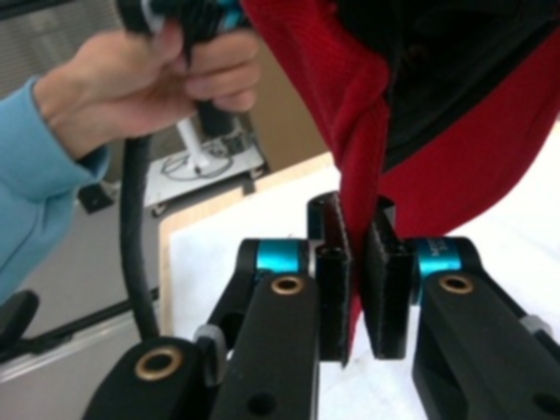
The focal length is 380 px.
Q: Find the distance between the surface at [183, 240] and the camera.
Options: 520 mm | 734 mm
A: 520 mm
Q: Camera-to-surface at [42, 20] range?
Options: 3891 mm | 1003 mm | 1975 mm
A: 1975 mm
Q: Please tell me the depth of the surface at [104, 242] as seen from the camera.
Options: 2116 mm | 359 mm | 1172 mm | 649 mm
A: 2116 mm
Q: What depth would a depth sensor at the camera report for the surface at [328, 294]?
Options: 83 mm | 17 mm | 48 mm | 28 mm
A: 83 mm
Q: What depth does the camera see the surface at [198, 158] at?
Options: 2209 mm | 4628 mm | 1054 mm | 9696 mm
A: 2209 mm
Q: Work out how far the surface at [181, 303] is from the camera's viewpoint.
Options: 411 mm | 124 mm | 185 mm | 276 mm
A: 411 mm
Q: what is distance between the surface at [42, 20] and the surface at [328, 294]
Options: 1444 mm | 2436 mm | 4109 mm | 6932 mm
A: 2436 mm
